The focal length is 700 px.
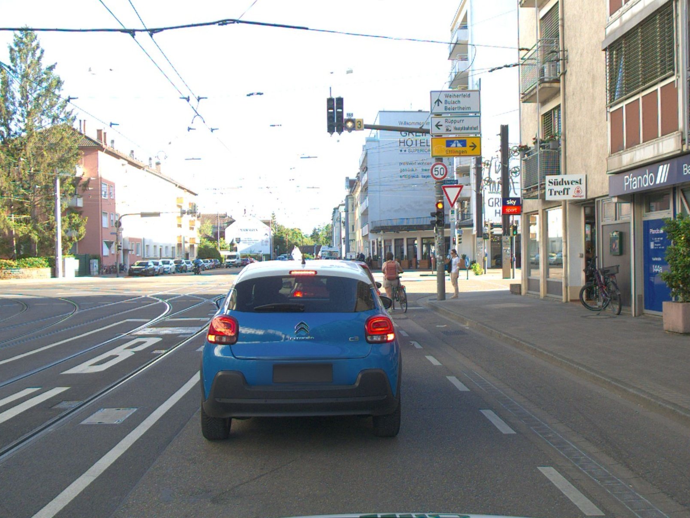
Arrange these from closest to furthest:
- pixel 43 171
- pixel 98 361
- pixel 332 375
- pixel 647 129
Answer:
pixel 332 375 → pixel 98 361 → pixel 647 129 → pixel 43 171

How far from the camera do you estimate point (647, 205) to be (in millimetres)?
14332

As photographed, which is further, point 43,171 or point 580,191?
point 43,171

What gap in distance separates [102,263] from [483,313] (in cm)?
5896

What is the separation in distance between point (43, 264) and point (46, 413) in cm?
5718

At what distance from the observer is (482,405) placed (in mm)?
7341

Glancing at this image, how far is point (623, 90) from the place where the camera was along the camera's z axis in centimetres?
1403

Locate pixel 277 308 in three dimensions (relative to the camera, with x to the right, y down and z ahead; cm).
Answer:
(-53, 38, 561)

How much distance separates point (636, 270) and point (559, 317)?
1855 mm

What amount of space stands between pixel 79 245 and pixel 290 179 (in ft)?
126

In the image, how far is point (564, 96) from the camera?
18.7 meters

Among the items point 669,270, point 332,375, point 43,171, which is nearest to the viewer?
point 332,375

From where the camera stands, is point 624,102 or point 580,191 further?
point 580,191

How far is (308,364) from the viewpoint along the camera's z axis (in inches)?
219

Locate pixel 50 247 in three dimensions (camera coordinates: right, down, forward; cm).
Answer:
(-2702, -102, 6537)

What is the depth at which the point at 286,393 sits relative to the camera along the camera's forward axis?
5.45 metres

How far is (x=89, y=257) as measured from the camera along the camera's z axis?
6653 cm

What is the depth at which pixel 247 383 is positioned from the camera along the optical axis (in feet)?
18.1

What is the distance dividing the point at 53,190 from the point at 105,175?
11.0m

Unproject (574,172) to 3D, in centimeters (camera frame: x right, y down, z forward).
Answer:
(609, -220, 1822)

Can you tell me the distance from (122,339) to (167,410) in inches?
265

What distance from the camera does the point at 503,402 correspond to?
7.62 meters

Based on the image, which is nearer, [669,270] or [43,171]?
[669,270]
